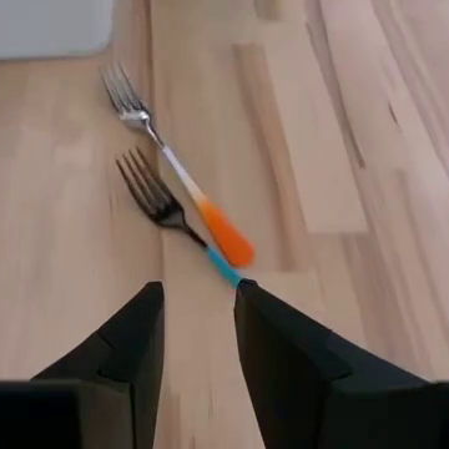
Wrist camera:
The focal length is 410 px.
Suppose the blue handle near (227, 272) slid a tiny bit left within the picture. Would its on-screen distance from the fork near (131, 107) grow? No.
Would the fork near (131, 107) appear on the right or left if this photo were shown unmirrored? Left.
